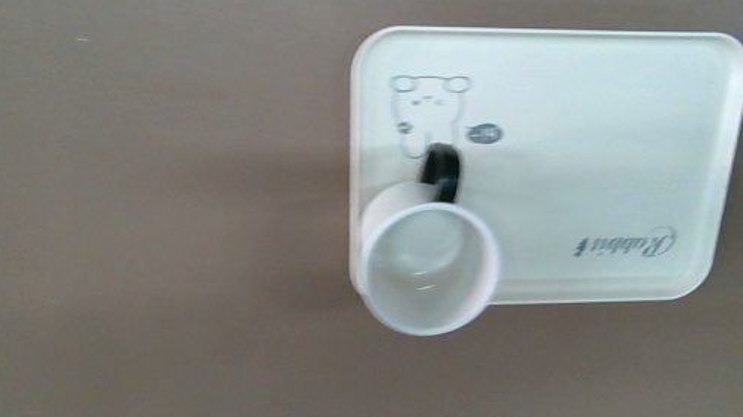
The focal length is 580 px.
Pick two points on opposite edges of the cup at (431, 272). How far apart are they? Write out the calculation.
Real size ≈ 11.2 cm
Endpoints: (392, 186), (456, 327)
Size in pixels = sqrt((456 - 392)^2 + (327 - 186)^2) = 155 px
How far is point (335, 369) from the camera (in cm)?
50.4
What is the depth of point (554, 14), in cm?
42.9
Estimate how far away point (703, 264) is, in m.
0.498
